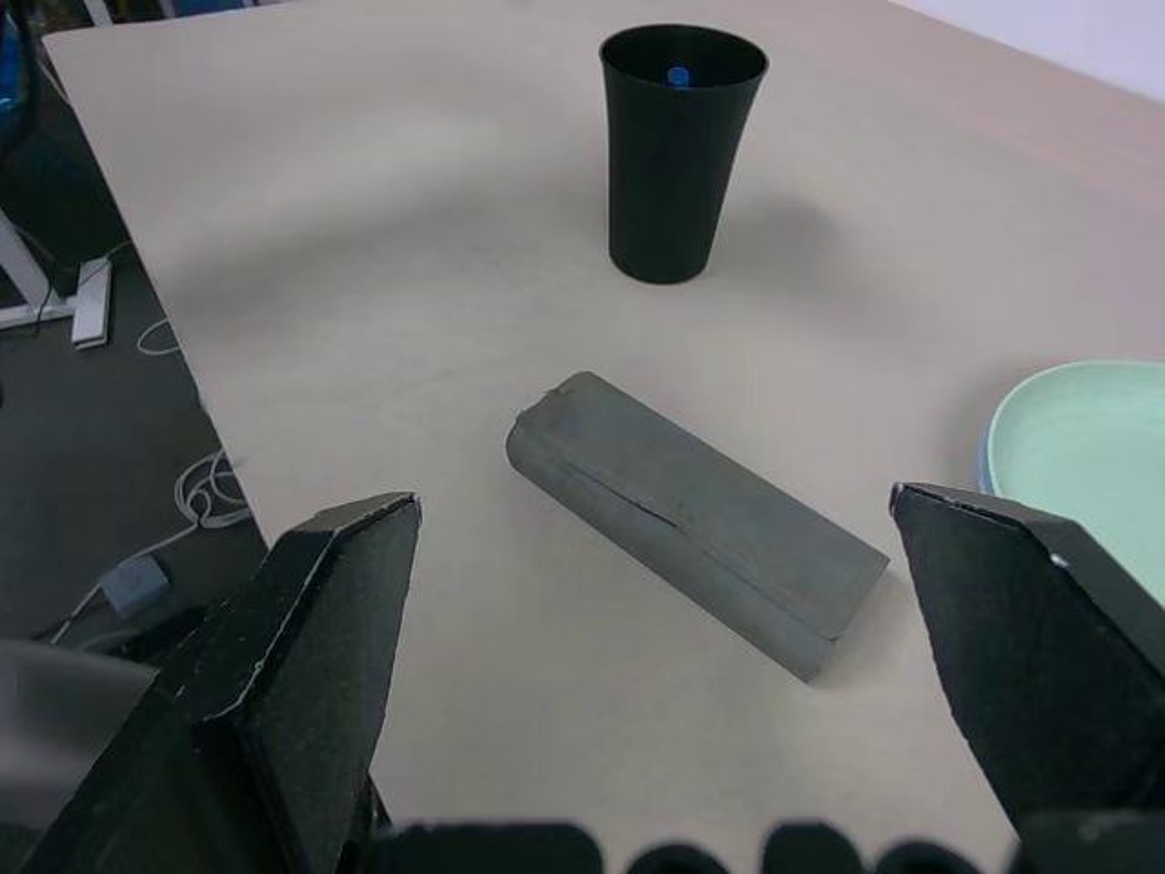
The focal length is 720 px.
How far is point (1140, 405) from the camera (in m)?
0.297
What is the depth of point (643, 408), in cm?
29.8
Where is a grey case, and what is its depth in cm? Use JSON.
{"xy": [783, 574], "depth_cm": 24.9}
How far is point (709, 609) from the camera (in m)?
0.251
